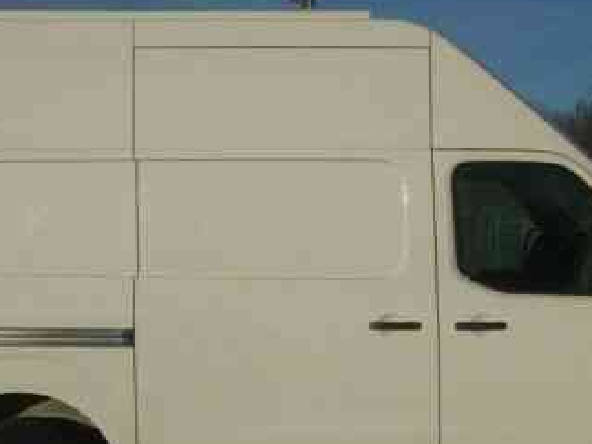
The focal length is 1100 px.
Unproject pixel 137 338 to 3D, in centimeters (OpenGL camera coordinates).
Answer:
(-72, -53, -500)

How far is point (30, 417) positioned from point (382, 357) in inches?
66.1

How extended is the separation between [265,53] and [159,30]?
0.51 m

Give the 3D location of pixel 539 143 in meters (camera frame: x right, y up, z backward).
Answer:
(1.14, 0.37, -5.18)

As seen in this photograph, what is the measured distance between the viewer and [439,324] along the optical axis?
5001 millimetres

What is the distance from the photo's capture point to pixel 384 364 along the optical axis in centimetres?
499

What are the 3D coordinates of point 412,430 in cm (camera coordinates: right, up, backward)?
(53, -95, -499)

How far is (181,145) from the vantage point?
513 centimetres

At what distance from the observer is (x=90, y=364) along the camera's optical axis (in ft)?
16.5

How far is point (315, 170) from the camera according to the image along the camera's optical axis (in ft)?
16.8

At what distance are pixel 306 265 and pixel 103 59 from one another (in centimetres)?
135

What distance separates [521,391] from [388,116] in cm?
142

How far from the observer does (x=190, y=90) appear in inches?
204

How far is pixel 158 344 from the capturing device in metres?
5.01

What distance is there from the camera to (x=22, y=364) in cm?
503

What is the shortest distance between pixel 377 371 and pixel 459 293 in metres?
0.52

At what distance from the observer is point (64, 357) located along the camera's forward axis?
16.5 feet

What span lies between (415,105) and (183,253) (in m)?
1.28
